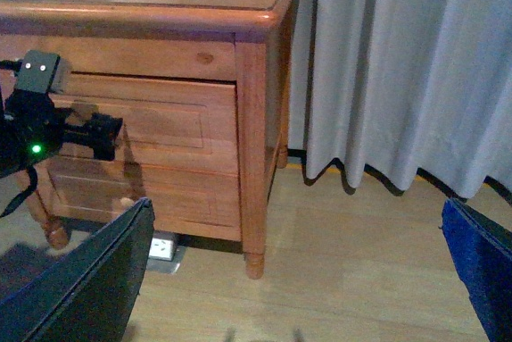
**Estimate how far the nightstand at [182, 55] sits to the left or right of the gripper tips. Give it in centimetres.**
left by 11

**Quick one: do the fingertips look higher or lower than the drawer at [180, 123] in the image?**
Lower.

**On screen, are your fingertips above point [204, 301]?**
Yep.

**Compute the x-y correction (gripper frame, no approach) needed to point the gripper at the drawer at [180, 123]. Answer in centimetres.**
left by 13, then down by 17

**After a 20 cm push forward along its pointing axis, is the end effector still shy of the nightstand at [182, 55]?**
Yep.

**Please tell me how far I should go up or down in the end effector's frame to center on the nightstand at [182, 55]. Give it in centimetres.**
down by 7

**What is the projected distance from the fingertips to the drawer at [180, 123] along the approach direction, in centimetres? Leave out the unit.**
36

